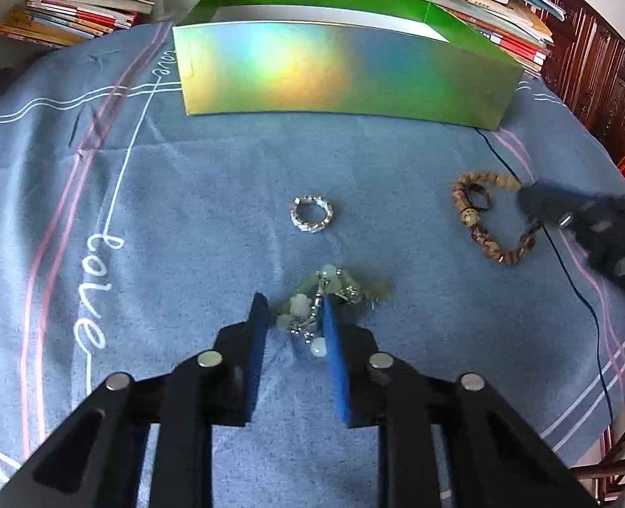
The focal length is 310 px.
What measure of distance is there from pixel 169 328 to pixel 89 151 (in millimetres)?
156

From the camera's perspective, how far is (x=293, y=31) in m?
0.151

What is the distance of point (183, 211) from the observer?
0.154 meters

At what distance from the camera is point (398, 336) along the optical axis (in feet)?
0.433

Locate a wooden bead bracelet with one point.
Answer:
(471,219)

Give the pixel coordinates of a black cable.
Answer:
[574, 288]

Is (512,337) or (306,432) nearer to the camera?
(306,432)

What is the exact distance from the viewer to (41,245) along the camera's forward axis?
0.128 m

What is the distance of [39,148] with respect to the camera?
0.547ft

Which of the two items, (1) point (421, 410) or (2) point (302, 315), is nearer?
(1) point (421, 410)

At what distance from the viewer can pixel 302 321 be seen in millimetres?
129

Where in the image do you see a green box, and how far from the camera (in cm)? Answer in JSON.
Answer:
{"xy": [342, 74], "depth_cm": 18.3}

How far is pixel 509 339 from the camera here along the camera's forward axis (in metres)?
0.134

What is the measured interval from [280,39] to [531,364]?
0.241 meters

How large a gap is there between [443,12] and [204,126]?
0.318 meters

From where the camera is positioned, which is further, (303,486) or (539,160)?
(539,160)

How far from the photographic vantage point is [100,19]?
268 millimetres

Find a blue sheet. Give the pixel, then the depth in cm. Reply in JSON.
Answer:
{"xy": [204, 189], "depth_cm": 16.4}

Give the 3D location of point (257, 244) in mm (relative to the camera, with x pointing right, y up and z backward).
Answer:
(-27, 5, -150)

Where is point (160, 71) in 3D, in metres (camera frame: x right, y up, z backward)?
(-0.151, 0.180, -0.237)

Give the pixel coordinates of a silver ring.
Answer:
(311,215)

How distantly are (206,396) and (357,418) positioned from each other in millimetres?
38
